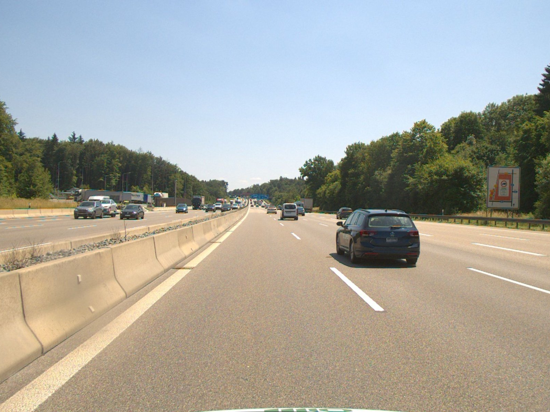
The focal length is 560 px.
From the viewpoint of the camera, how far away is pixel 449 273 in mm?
13108

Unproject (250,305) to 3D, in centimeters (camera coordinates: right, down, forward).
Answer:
(-39, 148, 871)

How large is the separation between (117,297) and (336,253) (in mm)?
10700

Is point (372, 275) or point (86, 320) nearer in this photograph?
point (86, 320)

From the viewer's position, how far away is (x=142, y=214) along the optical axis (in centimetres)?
5764

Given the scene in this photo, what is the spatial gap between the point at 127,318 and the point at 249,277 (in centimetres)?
468

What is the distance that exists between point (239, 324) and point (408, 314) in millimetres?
2488

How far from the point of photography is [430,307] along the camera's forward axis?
8.58 m

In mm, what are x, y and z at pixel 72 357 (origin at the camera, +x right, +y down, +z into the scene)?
(-2045, 1455, 5614)

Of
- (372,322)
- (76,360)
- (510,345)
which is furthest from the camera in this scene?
(372,322)

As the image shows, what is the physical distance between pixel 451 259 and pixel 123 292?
10.7m

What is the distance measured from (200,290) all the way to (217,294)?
458 mm

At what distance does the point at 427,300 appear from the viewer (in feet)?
30.2

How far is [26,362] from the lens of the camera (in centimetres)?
519

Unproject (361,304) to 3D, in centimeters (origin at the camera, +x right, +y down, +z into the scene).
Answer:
(139, 150, 891)

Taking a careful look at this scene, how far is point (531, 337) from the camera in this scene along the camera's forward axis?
668 cm

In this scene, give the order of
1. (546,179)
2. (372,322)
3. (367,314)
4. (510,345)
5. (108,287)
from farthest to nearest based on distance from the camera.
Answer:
(546,179) > (108,287) > (367,314) > (372,322) > (510,345)

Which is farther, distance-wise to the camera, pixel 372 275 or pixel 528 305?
pixel 372 275

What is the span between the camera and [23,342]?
530 cm

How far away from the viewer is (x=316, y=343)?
630 centimetres

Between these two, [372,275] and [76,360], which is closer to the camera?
[76,360]

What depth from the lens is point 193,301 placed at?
9.06 meters

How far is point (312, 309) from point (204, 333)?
2101 mm
